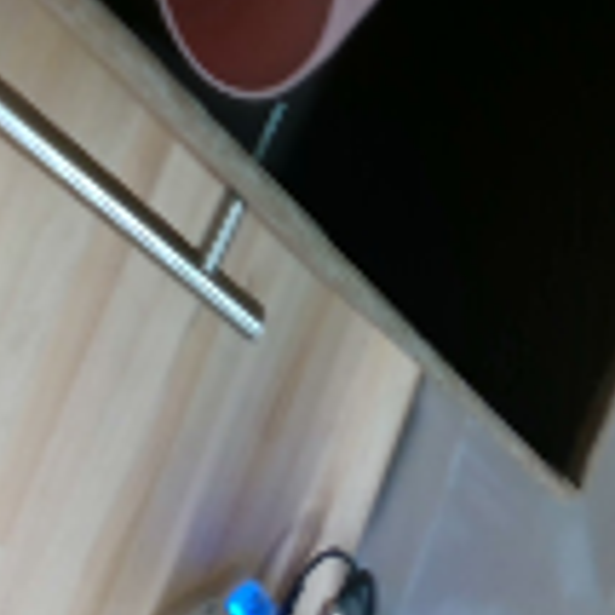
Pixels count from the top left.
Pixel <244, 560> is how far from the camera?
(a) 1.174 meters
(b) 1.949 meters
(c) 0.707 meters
(c)
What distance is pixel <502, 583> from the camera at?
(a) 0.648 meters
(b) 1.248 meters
(a)
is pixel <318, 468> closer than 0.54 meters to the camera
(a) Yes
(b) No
(b)
